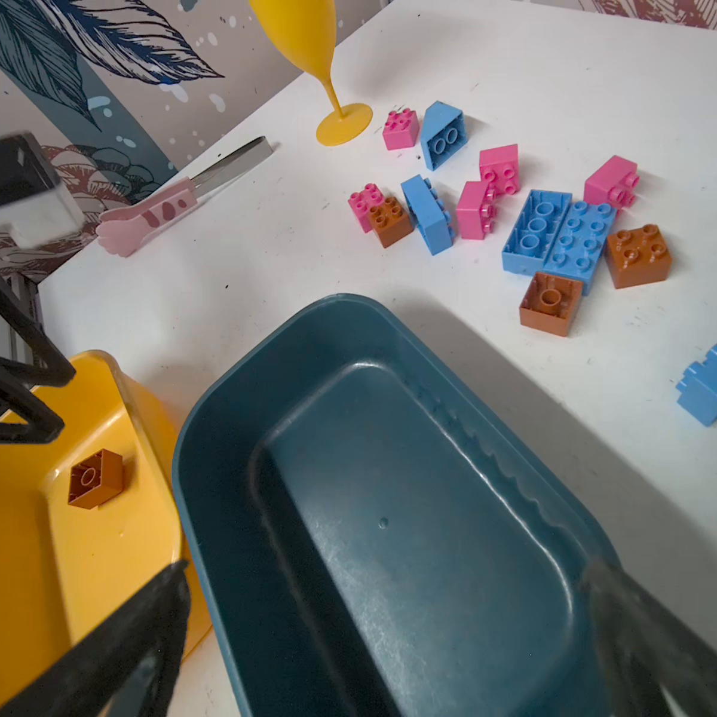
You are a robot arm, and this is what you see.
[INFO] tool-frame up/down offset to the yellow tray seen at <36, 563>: 7.5 inches down.
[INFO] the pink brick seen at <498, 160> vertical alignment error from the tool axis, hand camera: 2.7 inches up.
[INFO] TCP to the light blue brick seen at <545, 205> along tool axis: 10.4 inches.
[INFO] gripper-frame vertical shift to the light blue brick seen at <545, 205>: 1.6 inches up.
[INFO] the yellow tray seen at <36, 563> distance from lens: 12.3 inches.
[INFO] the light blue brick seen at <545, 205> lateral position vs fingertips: 4.8 inches to the right.
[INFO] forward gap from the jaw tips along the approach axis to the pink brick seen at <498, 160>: 12.1 inches.
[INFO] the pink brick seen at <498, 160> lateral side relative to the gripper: Right.
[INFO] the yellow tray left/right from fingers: 10.8 inches to the left.
